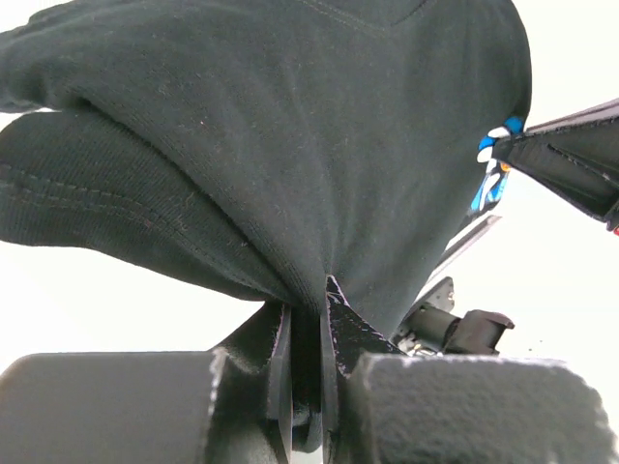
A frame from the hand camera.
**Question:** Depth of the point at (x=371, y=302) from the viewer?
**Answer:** 19.1 cm

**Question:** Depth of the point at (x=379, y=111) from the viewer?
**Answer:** 17.5 cm

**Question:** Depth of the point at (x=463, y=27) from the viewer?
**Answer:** 20.7 cm

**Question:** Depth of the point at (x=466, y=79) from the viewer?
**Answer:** 22.0 cm

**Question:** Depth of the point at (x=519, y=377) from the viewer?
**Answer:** 3.2 cm

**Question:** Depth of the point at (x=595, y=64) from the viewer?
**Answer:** 54.2 cm

